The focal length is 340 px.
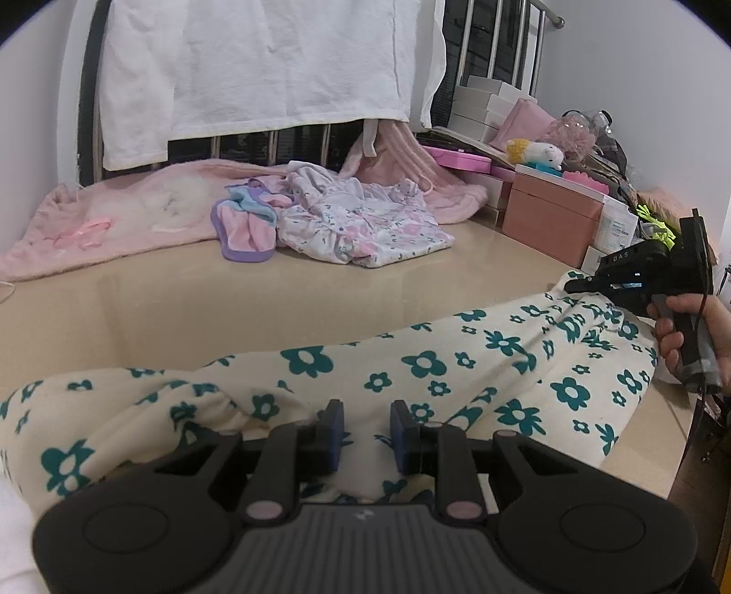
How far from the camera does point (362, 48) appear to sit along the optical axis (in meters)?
0.533

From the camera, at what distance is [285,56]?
0.498m

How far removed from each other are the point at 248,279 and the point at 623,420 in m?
0.326

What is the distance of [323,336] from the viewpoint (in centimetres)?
23.7

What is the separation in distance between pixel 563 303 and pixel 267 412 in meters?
0.288

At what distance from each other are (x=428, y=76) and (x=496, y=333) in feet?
2.412

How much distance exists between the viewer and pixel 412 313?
28.0 cm

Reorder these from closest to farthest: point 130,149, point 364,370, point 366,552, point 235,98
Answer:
point 366,552
point 364,370
point 130,149
point 235,98

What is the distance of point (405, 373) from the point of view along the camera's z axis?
0.187 metres

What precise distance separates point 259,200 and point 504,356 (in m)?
0.370

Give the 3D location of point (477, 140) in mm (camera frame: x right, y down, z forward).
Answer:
(279, -471, 714)

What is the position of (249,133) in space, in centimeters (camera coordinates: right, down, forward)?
(-25.1, -42.8, 61.5)

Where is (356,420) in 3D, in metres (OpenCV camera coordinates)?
(-0.004, 0.040, 0.148)

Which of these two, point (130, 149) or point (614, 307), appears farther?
point (130, 149)

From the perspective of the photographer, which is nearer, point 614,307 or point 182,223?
point 614,307

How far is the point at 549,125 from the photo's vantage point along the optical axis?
52.9 cm

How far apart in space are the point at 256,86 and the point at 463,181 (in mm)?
485

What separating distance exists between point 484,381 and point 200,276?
0.878 feet

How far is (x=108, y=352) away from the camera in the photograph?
0.187m

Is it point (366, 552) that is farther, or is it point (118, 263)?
point (118, 263)

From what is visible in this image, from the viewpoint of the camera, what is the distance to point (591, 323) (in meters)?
0.261

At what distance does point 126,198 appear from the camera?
0.397 metres

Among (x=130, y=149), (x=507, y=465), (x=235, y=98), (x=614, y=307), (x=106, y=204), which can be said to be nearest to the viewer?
(x=507, y=465)
